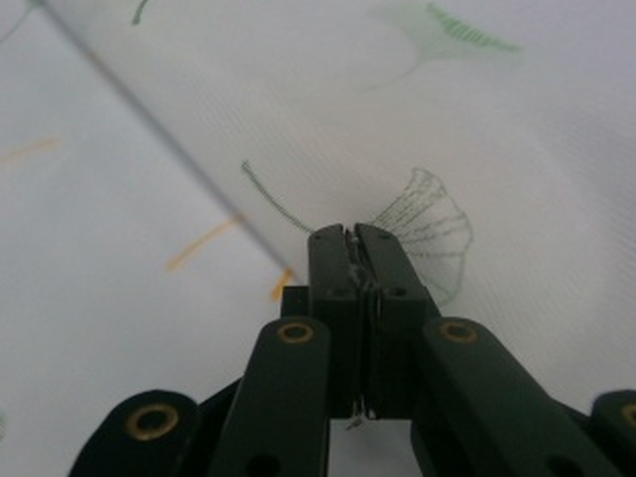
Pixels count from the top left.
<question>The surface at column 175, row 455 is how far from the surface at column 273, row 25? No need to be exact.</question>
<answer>The estimated distance from the surface at column 175, row 455 to the surface at column 273, row 25 is 16 cm.</answer>
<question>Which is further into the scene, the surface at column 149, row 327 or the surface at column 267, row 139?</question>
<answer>Between the surface at column 149, row 327 and the surface at column 267, row 139, the greater distance from the camera belongs to the surface at column 267, row 139.</answer>
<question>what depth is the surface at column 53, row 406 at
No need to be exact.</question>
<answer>The surface at column 53, row 406 lies at roughly 11 cm from the camera.</answer>
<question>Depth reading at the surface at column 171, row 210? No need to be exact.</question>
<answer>From the lens, the surface at column 171, row 210 is about 14 cm away.</answer>
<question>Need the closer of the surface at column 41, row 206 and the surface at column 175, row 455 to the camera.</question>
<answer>Of the surface at column 41, row 206 and the surface at column 175, row 455, nearest the camera position is the surface at column 175, row 455.</answer>
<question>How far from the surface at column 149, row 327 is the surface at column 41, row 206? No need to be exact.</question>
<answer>A string stretched from the surface at column 41, row 206 to the surface at column 149, row 327 would measure 6 cm.</answer>
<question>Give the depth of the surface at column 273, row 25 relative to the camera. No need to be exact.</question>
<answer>Seen from the camera, the surface at column 273, row 25 lies at a depth of 17 cm.</answer>
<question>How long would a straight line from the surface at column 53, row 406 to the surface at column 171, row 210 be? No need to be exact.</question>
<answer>Taking depth into account, the surface at column 53, row 406 and the surface at column 171, row 210 are 6 cm apart.</answer>
